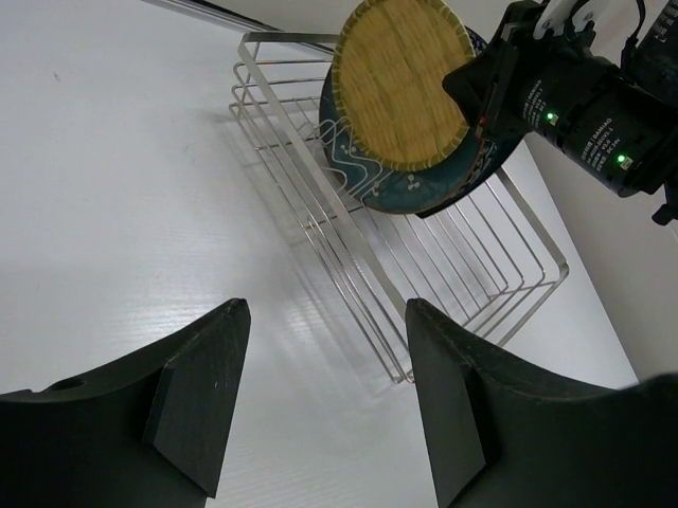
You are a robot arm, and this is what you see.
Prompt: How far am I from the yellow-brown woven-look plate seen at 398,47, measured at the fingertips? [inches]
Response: 13.5

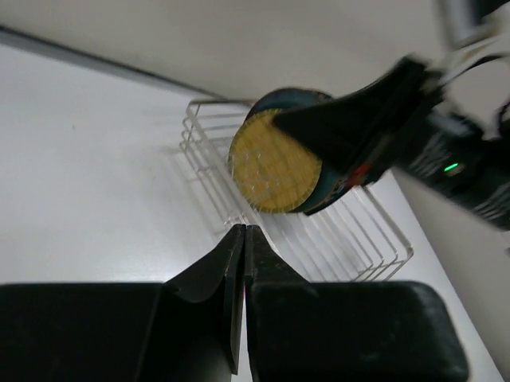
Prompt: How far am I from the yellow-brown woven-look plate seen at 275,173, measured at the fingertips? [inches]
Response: 15.6

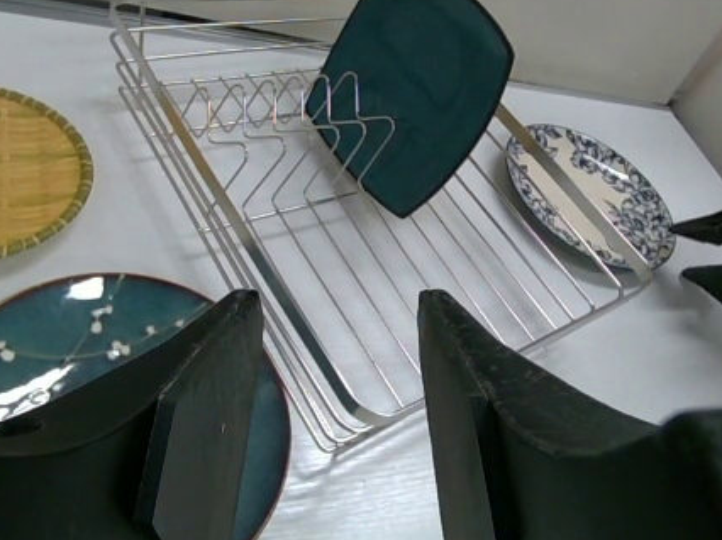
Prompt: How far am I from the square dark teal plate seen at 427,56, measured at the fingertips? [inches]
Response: 16.7

